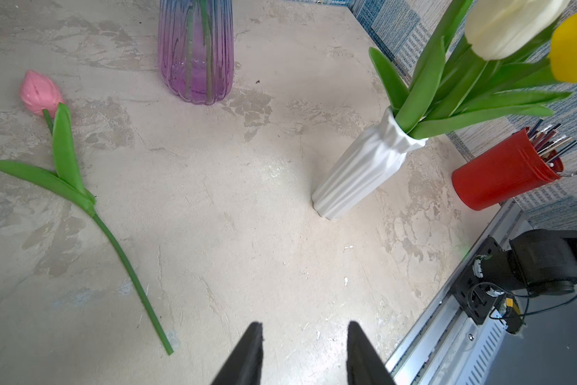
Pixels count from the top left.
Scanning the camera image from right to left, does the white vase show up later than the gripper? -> No
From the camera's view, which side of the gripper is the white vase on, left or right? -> Right
